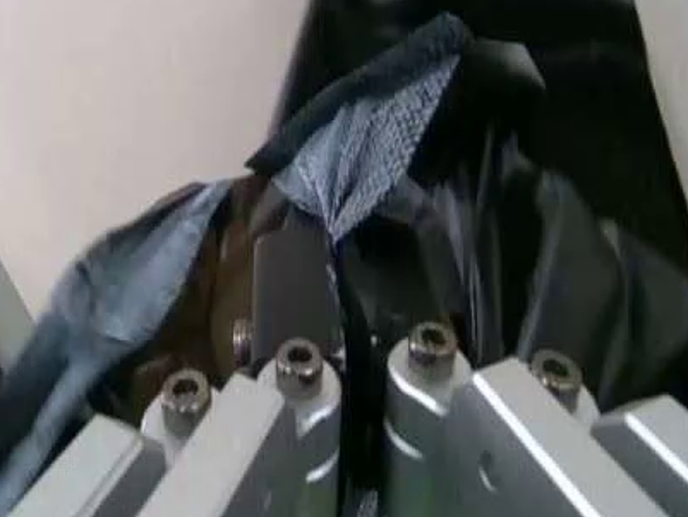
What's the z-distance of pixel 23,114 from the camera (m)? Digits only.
0.583

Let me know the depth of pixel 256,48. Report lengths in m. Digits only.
0.483

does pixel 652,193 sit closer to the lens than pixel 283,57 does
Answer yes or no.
Yes

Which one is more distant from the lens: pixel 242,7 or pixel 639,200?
pixel 242,7

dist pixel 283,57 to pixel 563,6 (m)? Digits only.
0.223

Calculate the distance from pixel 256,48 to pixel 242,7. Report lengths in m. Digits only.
0.029

